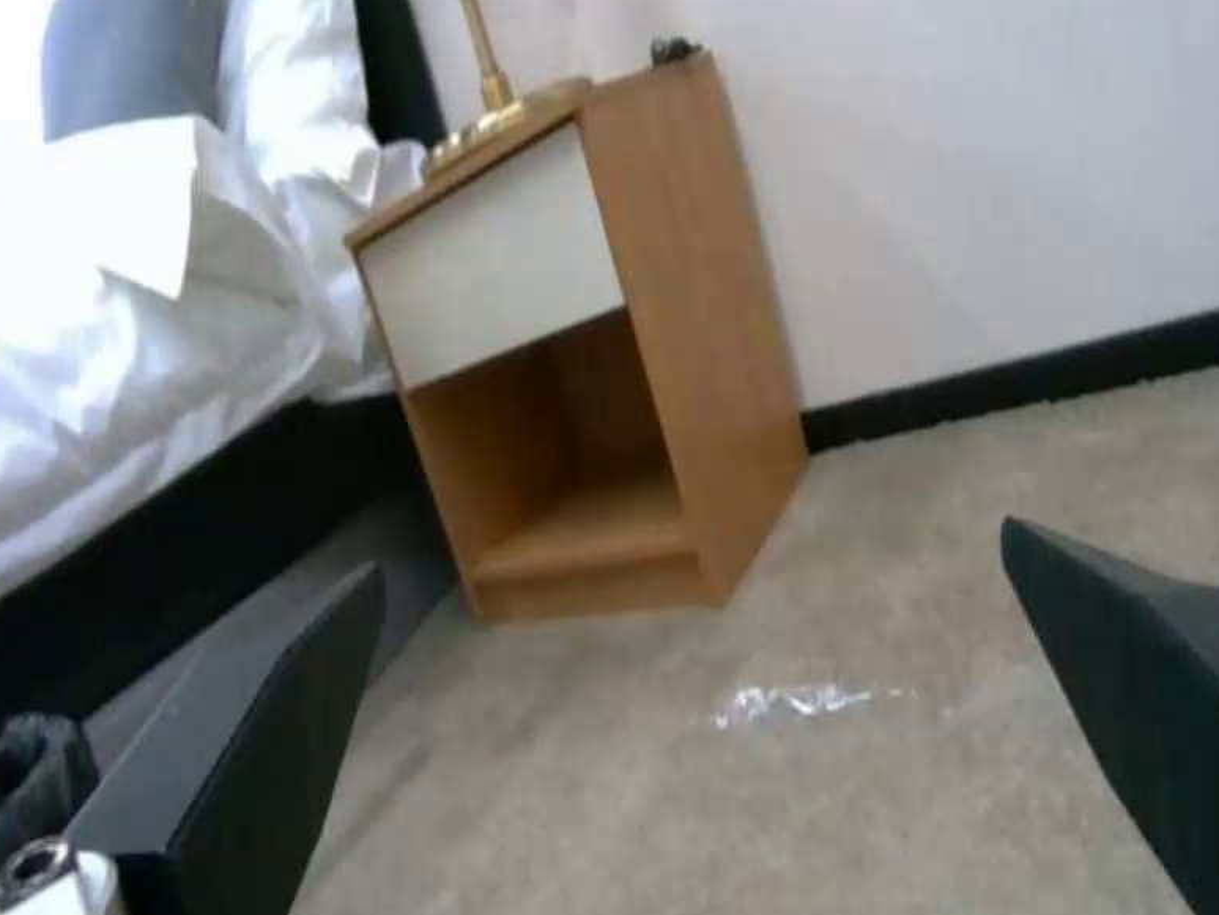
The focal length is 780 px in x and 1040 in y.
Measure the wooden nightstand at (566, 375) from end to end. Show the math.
Actual span ≈ 48.7 cm
Edges: (412, 428), (773, 305)
Apparent span = √((773 − 412)² + (428 − 305)²) = 381 px
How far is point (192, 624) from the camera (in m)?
0.86
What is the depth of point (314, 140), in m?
1.08
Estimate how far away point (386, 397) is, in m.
1.10
